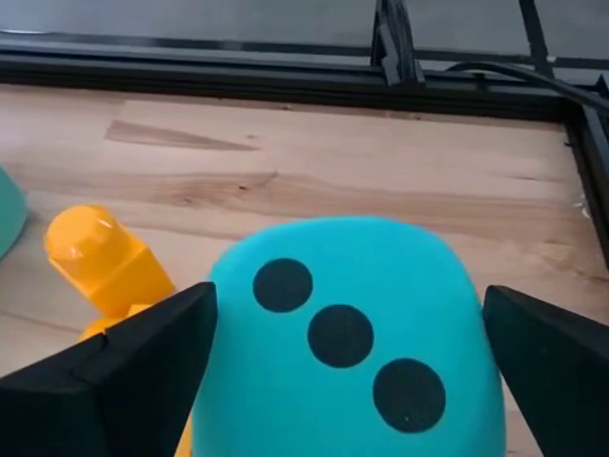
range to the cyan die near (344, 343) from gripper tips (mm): 12
